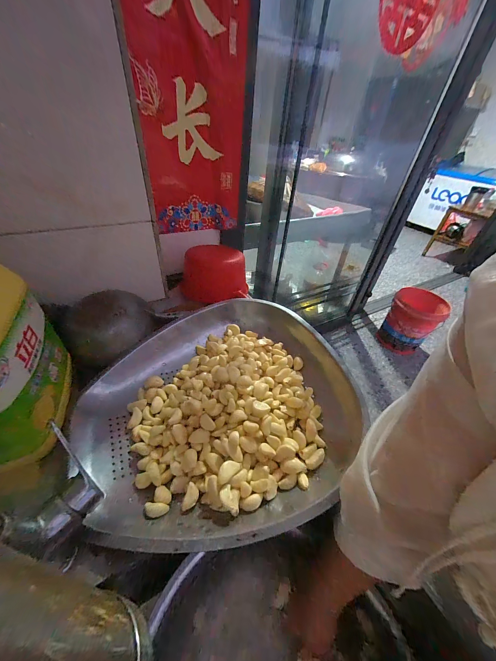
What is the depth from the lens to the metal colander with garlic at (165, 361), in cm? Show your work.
Edge pixels: (68, 425), (368, 425)
Real span across the line of sight ≈ 49.1 cm
Apparent span = 368 - 68 = 300 px
Focal length ≈ 240 px
Distance = focal length * real span / apparent span = 240 * 49.1 / 300 = 39.3 cm
